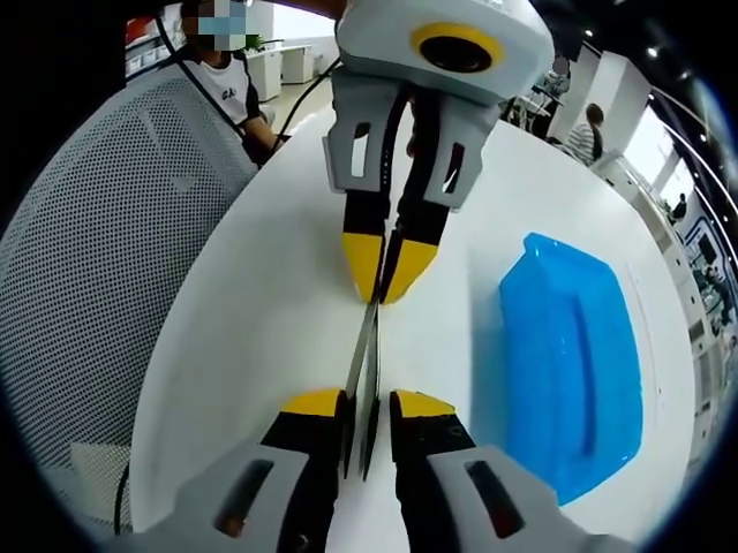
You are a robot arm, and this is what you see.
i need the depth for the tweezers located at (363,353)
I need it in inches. The tweezers located at (363,353) sits about 5.4 in away.
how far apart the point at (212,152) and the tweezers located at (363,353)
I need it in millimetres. The distance is about 221 mm.
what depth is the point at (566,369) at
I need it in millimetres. Estimated at 138 mm.
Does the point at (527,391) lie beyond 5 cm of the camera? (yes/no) Yes
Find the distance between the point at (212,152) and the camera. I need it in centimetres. 17.0 cm from the camera.
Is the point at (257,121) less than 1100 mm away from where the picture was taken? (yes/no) Yes
